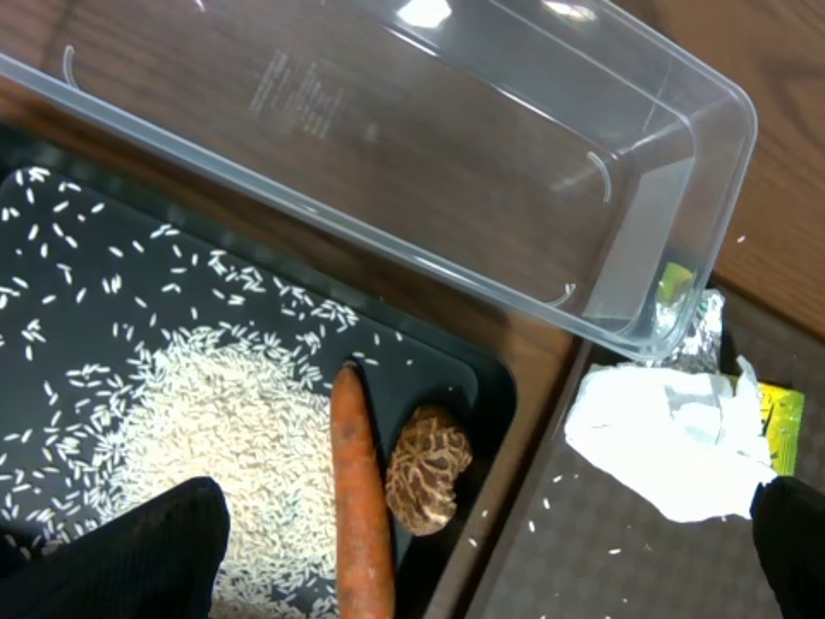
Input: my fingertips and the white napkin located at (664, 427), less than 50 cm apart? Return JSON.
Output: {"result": true}
